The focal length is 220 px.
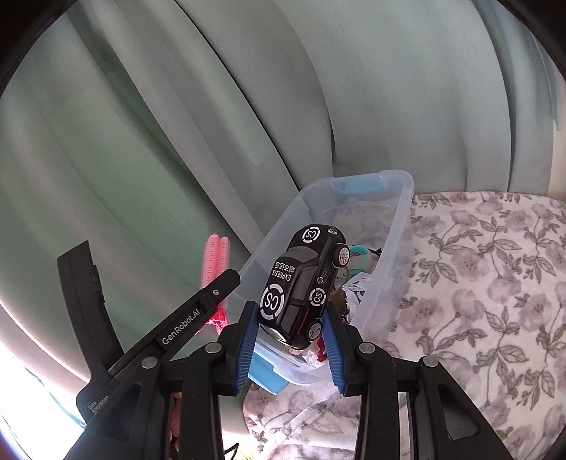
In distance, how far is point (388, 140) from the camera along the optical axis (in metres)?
0.343

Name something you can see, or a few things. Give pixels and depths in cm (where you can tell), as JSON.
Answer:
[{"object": "container", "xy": [397, 254]}, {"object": "black toy car", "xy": [300, 282], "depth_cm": 10.8}, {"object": "floral bedspread", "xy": [477, 282]}, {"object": "green curtain", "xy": [159, 141], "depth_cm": 30.0}]

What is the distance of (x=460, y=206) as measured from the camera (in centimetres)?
35.0

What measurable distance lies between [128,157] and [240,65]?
0.849 feet

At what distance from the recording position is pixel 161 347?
3.93 inches

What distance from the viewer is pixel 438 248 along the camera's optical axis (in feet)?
1.097

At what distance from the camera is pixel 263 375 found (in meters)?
0.212

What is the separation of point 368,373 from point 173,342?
0.105 m

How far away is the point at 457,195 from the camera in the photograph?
14.05 inches

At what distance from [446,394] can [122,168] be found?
0.446m

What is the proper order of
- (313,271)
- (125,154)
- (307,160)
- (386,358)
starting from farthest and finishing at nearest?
(307,160), (125,154), (313,271), (386,358)

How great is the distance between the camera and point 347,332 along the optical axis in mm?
88

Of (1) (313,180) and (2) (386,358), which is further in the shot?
(1) (313,180)

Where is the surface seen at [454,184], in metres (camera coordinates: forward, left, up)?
(0.357, -0.368, 0.141)

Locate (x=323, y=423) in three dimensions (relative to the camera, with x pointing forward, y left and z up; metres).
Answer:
(0.215, -0.048, -0.227)

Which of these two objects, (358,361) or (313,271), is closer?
(358,361)

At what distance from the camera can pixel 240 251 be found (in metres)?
0.472

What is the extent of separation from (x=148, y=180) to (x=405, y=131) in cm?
46.9
